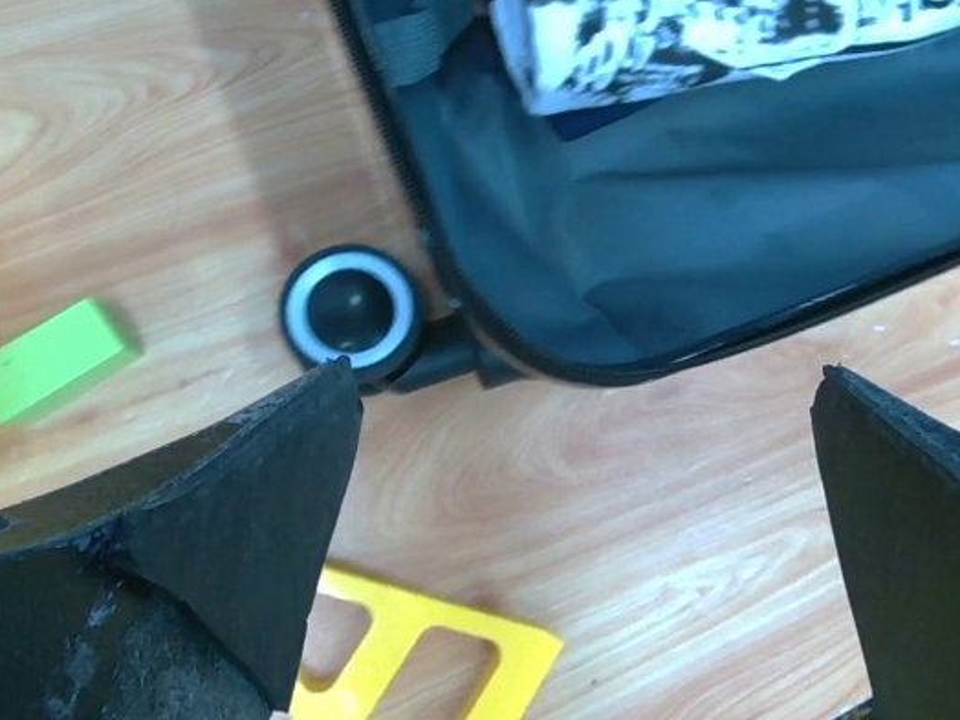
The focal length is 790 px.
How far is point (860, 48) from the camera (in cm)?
32.8
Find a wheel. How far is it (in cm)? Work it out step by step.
Location: (349, 294)
Edge pixels: (284, 288), (417, 335)
Apparent size = sqrt((417 - 284)^2 + (335 - 288)^2) = 141 px
Actual size: about 5.2 cm
Distance = focal length * actual size / apparent size = 790 * 5.2 / 141 = 29.1 cm
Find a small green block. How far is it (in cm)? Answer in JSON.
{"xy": [43, 370], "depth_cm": 29.2}
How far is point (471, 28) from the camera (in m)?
0.344
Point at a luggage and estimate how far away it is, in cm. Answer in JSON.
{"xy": [645, 244], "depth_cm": 35.0}
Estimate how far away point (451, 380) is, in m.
0.352
